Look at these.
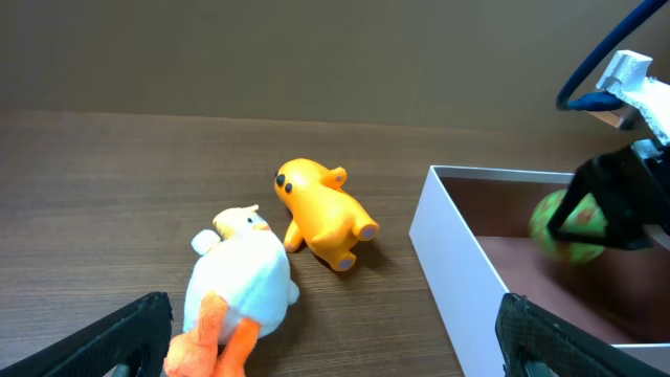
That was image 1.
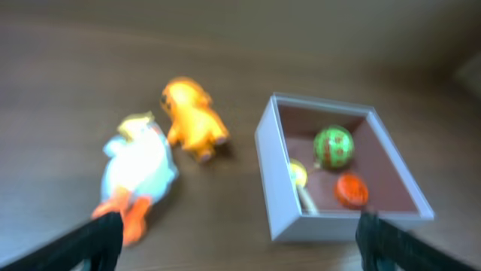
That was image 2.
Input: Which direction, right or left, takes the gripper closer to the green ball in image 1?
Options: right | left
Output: right
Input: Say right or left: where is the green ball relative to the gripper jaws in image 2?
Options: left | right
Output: right
